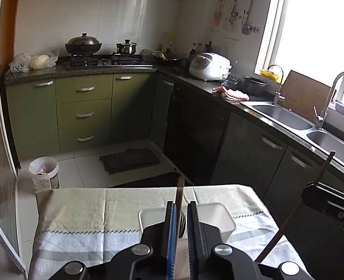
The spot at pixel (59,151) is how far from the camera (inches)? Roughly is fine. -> The depth is 67 in.
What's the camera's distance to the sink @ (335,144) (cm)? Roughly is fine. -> 102 cm.
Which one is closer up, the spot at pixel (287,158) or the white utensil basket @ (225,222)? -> It's the white utensil basket @ (225,222).
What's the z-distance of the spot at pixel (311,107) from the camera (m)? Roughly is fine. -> I'd estimate 1.22 m.
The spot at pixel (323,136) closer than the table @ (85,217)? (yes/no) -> no
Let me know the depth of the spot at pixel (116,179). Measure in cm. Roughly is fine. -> The camera is 167 cm from the spot at pixel (116,179).
